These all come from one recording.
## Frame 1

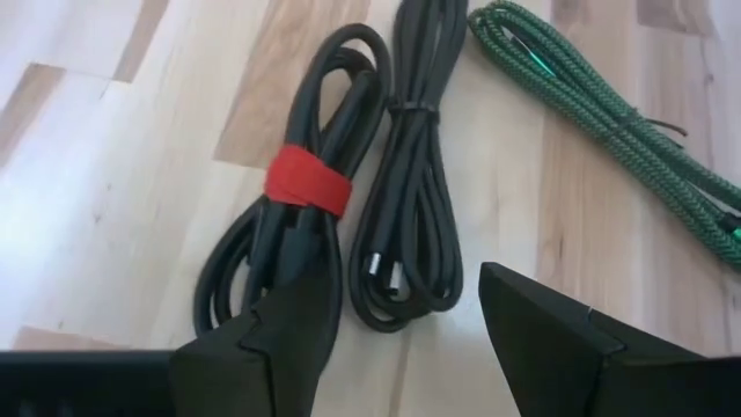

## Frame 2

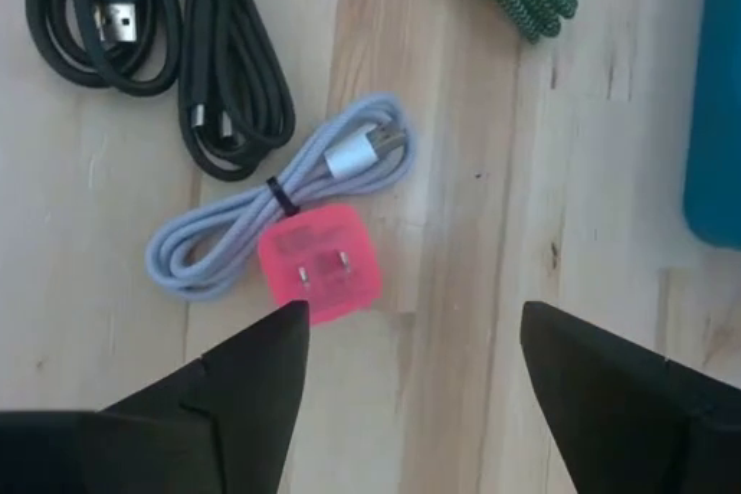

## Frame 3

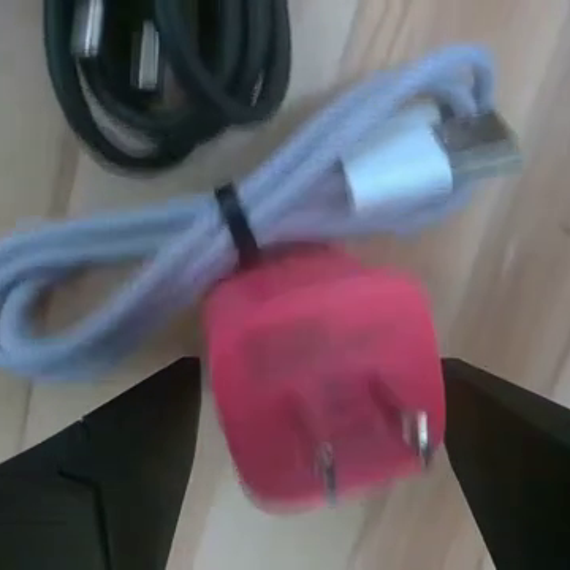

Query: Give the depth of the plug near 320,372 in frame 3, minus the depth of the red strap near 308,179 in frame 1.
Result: -4.9 cm.
